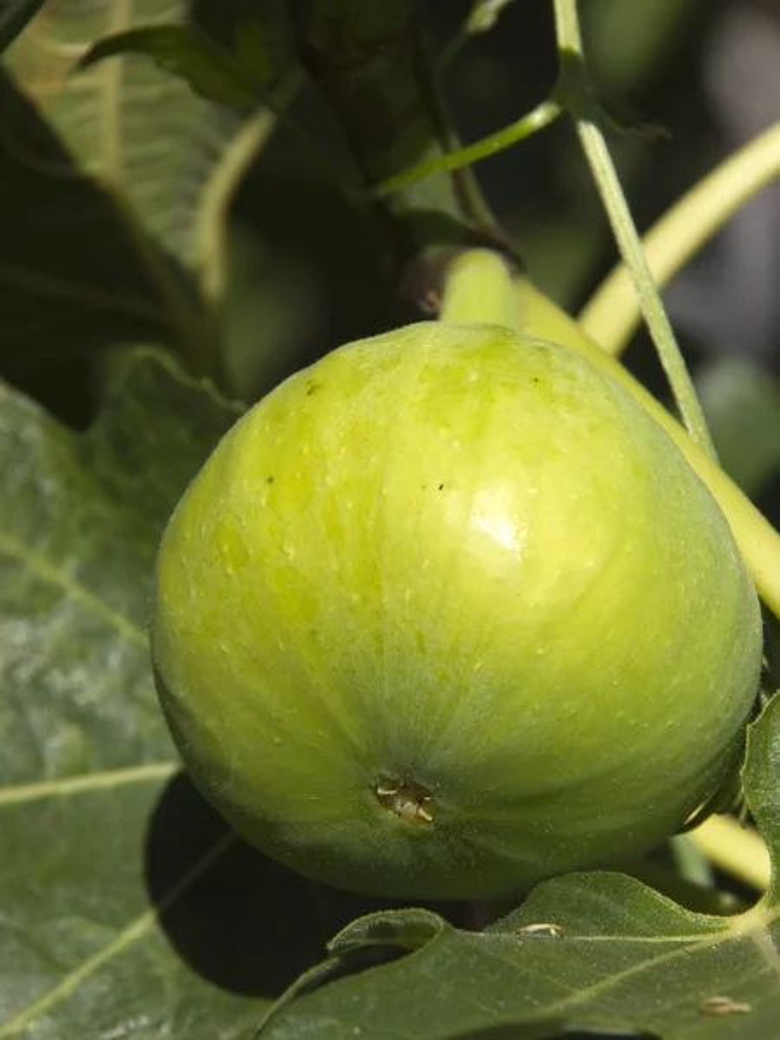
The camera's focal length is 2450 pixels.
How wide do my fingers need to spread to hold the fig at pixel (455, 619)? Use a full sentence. The width of the fig at pixel (455, 619) is 1.9 inches.
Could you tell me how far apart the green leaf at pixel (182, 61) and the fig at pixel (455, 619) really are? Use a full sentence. The direct distance between the green leaf at pixel (182, 61) and the fig at pixel (455, 619) works out to 2.8 inches.
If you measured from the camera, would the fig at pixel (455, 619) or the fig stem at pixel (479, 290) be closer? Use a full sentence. Checking the fig at pixel (455, 619) against the fig stem at pixel (479, 290), the one with less depth is the fig.
